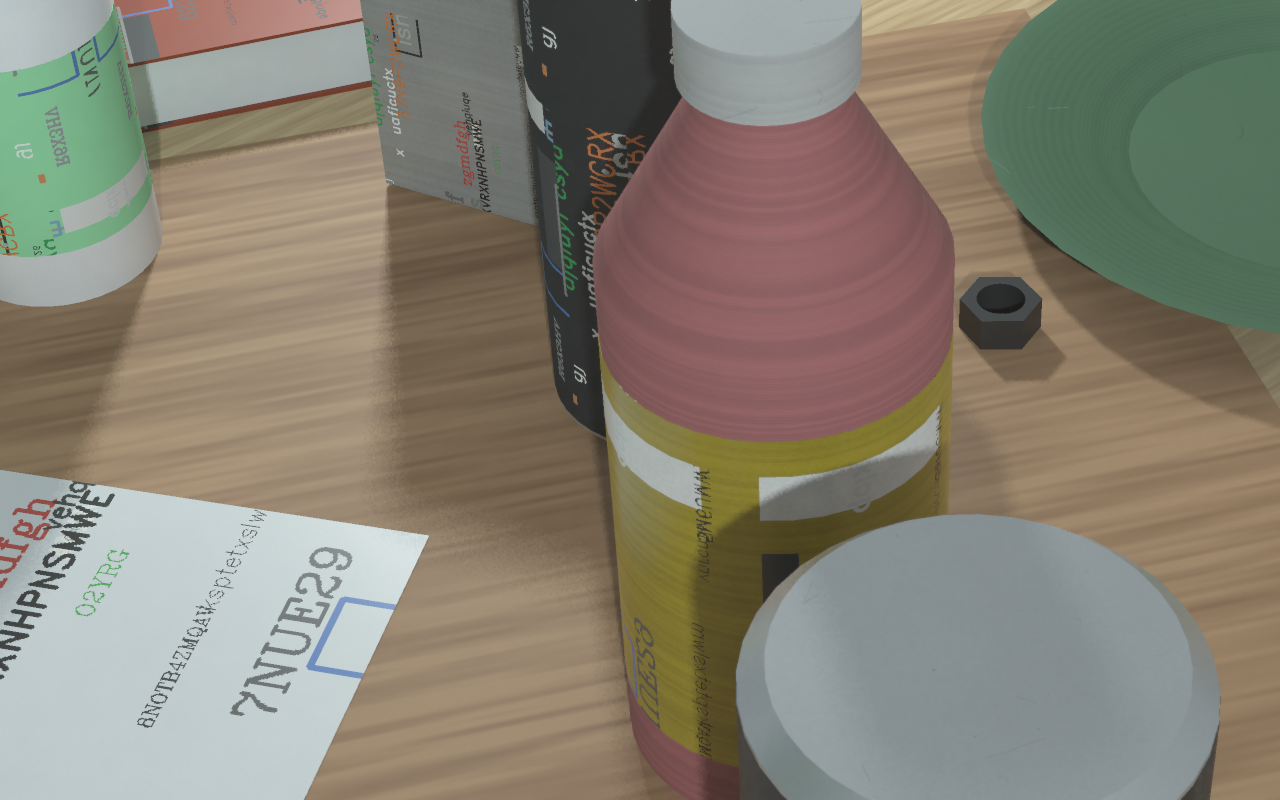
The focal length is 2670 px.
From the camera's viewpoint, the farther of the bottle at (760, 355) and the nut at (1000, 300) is the nut.
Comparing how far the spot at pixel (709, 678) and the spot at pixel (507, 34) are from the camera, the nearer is the spot at pixel (709, 678).
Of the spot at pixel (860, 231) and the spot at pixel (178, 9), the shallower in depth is the spot at pixel (860, 231).
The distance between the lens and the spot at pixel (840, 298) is 427 mm.
